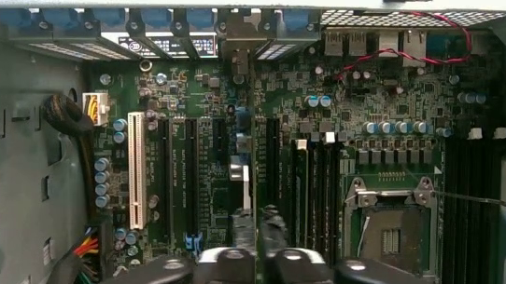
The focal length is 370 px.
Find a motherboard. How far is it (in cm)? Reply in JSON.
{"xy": [328, 135], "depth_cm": 26.7}
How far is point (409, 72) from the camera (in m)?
0.285
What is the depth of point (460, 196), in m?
0.265
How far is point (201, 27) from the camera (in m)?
0.165
